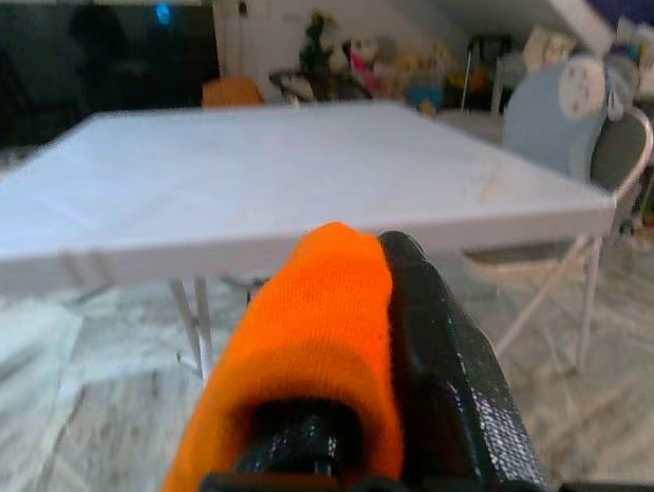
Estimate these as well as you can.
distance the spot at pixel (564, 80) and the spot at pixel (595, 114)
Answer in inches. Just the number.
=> 5.1
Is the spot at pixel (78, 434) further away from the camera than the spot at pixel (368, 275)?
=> Yes.
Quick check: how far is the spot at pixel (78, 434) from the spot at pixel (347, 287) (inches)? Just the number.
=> 48.7
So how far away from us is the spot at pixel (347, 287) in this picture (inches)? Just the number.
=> 2.6
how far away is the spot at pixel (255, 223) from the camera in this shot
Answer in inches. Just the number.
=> 16.9
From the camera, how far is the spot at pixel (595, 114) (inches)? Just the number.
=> 37.9
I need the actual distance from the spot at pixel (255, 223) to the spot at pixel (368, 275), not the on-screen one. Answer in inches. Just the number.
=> 14.5
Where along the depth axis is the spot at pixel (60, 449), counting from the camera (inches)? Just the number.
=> 40.0
